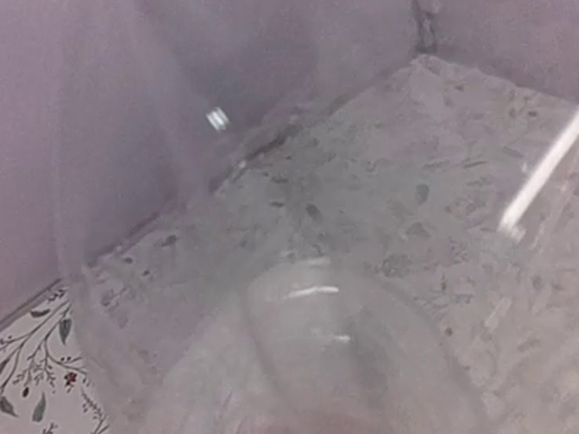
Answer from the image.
[request] What's the distance from my viewpoint to pixel (43, 54) in mm?
[reply] 454
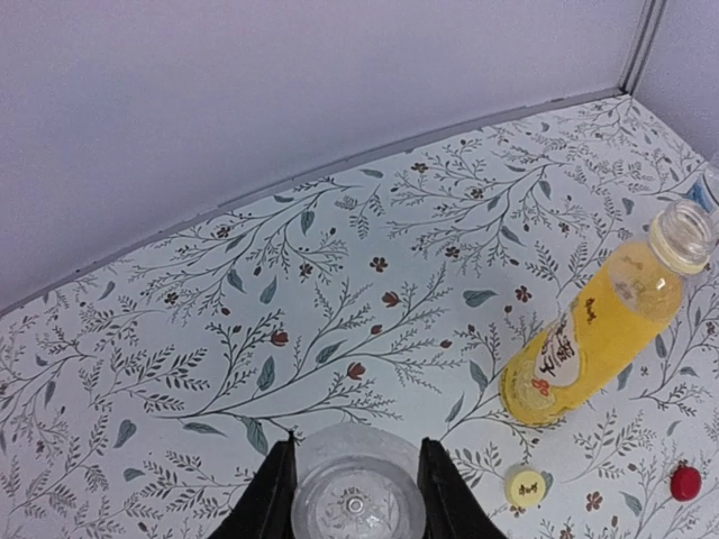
[request] What's the distance from my viewpoint to pixel (282, 328) in mm?
[reply] 337
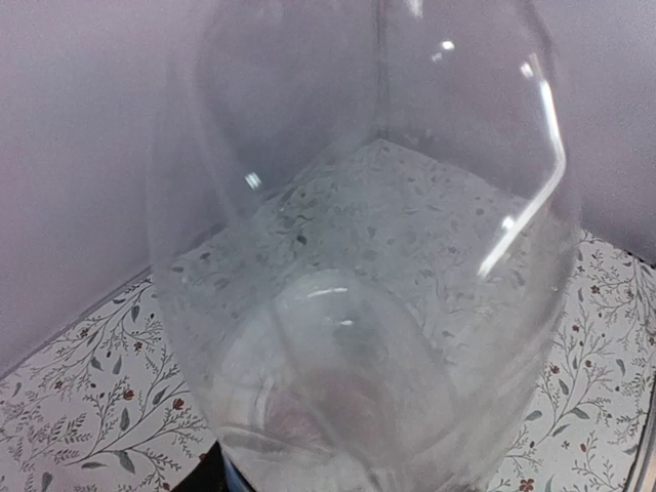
[request] What's the distance from my viewpoint to pixel (573, 283) in mm?
[reply] 448
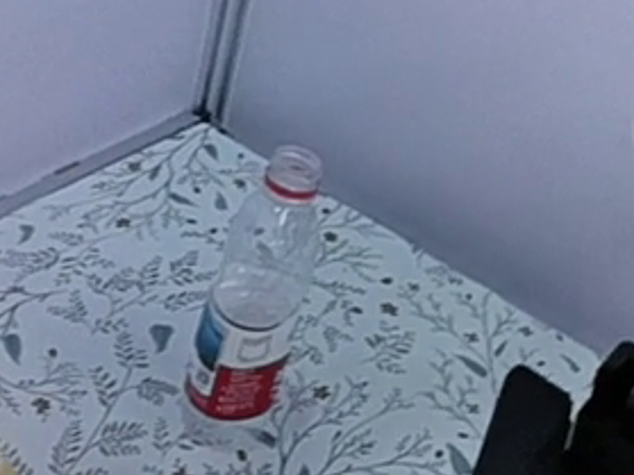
[request] What's the distance from my viewpoint to pixel (532, 387) in mm?
[reply] 209
